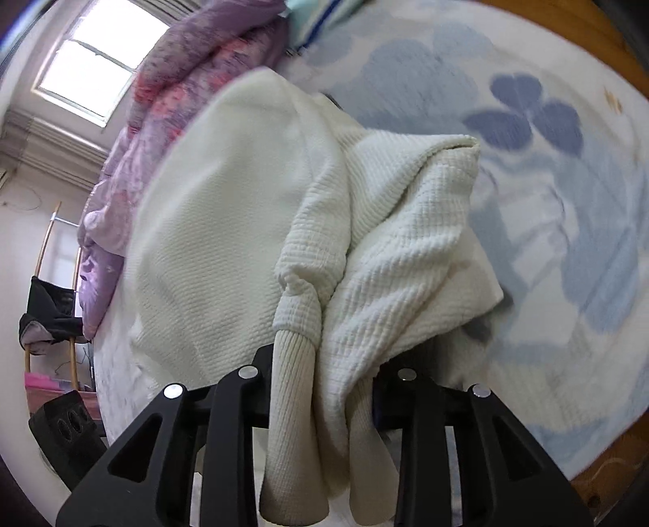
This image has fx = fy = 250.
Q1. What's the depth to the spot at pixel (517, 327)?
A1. 15.1 cm

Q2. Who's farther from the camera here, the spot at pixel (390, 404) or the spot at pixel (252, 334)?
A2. the spot at pixel (252, 334)

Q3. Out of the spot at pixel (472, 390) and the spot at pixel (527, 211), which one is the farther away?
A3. the spot at pixel (527, 211)

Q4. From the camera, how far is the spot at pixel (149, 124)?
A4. 41.6 cm

